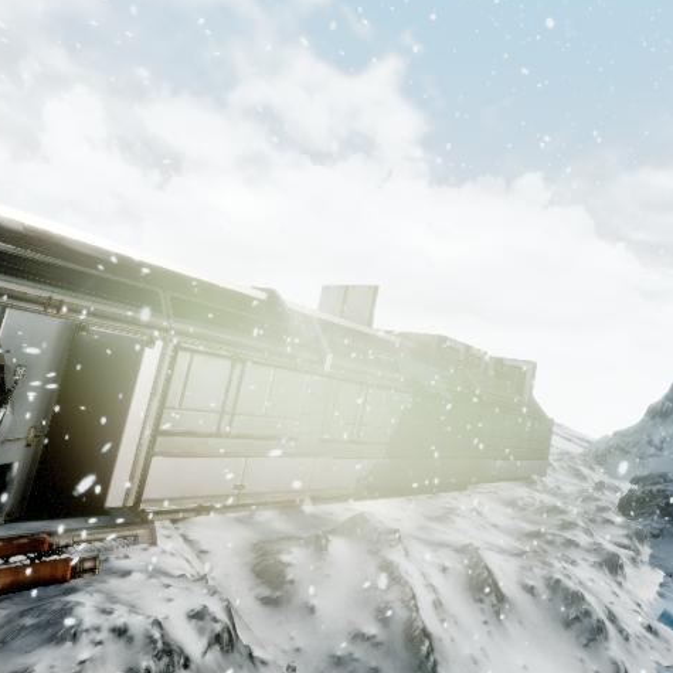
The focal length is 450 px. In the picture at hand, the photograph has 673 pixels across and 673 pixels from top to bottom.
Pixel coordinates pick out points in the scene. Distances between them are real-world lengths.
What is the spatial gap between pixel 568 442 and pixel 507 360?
93.4 ft

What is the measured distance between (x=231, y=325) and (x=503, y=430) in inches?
412

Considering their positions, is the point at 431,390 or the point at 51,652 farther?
the point at 431,390

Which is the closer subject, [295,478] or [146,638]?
[146,638]

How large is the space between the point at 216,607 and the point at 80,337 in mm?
4185

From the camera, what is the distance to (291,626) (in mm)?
6076

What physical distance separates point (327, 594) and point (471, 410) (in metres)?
9.42

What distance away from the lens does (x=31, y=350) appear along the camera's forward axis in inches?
238

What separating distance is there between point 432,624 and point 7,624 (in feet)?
16.3

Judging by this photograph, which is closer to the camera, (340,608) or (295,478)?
(340,608)

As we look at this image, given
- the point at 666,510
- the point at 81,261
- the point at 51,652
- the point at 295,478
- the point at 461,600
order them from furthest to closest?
1. the point at 666,510
2. the point at 295,478
3. the point at 81,261
4. the point at 461,600
5. the point at 51,652

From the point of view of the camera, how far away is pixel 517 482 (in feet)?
59.6

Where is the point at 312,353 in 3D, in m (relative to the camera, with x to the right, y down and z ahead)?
(-0.52, 0.40, 10.63)

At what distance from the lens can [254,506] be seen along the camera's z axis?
907 centimetres

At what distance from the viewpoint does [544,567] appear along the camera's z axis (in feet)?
28.4

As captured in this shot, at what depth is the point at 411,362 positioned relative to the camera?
46.4ft

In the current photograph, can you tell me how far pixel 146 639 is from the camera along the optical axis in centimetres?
435

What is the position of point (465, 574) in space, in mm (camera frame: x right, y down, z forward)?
(2237, 4087, 7738)

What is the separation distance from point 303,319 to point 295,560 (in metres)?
5.73

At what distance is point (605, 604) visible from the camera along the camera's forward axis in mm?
8255

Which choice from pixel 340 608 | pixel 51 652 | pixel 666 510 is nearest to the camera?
pixel 51 652

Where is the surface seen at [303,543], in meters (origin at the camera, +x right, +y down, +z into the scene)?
(-0.49, 3.33, 7.44)

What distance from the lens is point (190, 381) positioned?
7951 millimetres
